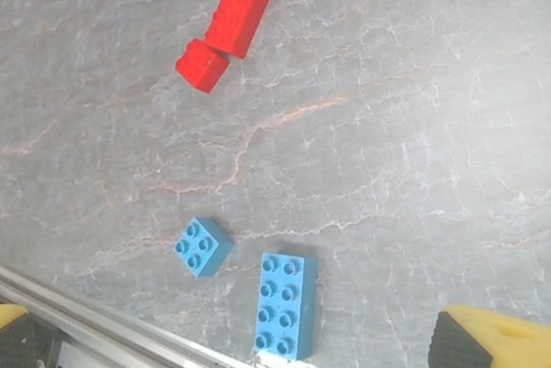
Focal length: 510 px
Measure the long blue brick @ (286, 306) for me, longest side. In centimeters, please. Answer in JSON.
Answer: {"value_cm": 6.2}
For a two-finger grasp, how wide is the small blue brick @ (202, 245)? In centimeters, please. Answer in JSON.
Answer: {"value_cm": 3.8}
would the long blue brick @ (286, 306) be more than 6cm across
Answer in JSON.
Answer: {"value": false}
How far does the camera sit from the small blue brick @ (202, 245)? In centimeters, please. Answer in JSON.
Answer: {"value_cm": 37.0}
